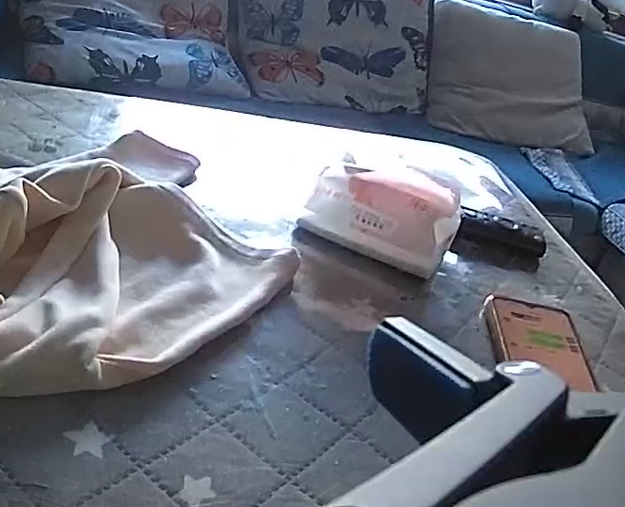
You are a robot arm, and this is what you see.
pixel column 168, row 162 vs pixel column 618, row 226 nearer: pixel column 168, row 162
pixel column 484, row 287 depth from viewpoint: 2 feet
line length pixel column 168, row 162 to pixel column 623, row 266: 5 feet
pixel column 623, row 266 observed depth: 6 feet
